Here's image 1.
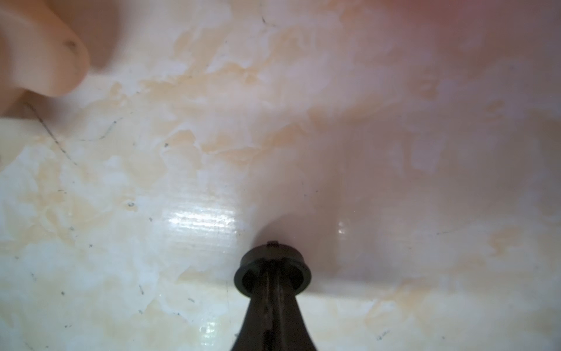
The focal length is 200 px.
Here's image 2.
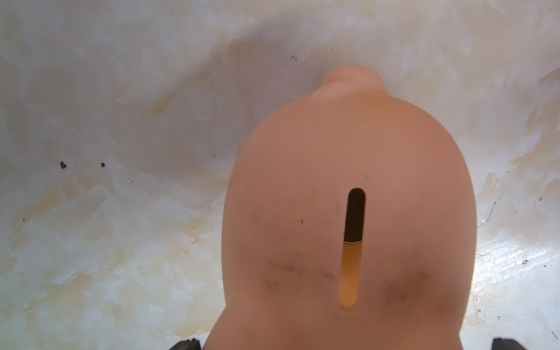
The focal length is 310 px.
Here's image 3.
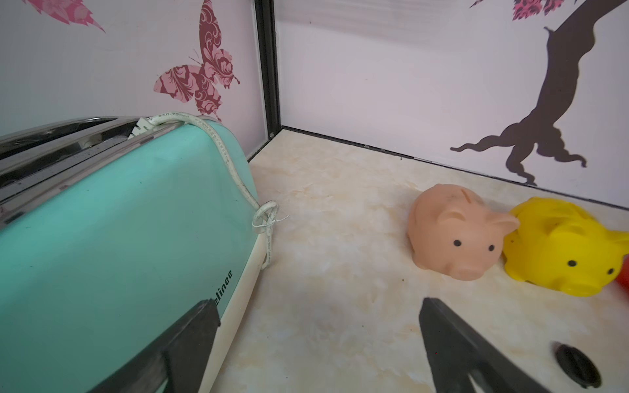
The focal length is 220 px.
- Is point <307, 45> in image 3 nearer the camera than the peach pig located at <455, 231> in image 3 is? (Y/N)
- N
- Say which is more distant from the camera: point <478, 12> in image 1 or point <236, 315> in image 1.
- point <236, 315> in image 1
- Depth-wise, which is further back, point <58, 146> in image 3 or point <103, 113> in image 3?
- That's point <103, 113> in image 3.
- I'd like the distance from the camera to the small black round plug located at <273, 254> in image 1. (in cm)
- Its depth is about 9.6 cm.
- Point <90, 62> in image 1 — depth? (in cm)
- Somewhere near 9.0 cm.
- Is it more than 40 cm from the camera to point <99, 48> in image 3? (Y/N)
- N
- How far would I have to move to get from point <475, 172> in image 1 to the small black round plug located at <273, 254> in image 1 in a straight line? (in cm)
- 10.2 cm
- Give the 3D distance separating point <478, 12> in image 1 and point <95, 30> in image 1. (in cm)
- 16.4 cm or so.
